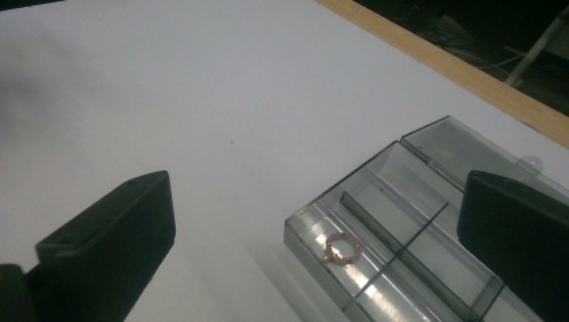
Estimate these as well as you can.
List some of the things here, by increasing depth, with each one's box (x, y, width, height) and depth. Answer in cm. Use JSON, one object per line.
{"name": "copper ring", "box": [323, 232, 39, 34], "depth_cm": 22.1}
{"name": "clear plastic compartment box", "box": [284, 117, 285, 205], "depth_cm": 23.0}

